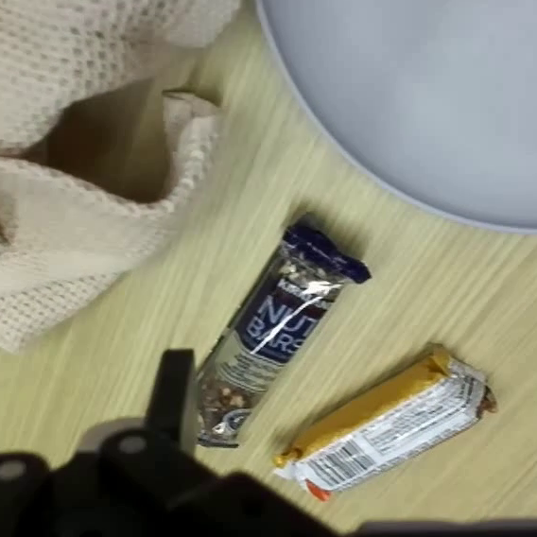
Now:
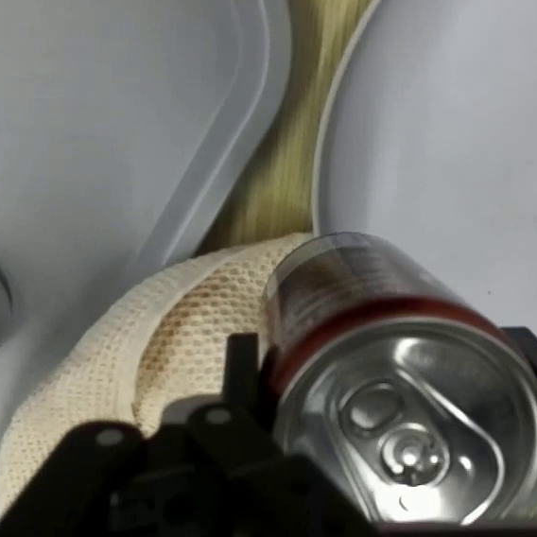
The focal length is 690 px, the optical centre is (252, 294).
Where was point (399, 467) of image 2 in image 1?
out of view
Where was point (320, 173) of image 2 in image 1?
out of view
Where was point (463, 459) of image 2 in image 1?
out of view
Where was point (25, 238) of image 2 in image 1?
out of view
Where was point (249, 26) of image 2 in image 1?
out of view
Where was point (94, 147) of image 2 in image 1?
out of view
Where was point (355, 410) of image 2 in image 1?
out of view
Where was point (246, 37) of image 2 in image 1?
out of view
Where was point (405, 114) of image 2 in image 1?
out of view
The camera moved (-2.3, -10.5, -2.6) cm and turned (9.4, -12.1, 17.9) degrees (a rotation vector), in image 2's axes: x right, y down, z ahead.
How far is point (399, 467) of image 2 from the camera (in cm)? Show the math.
In image 1: out of view, so can't triangulate
Depth ~ 13.7 cm
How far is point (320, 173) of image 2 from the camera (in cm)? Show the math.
In image 1: out of view, so can't triangulate
Depth ~ 26.7 cm
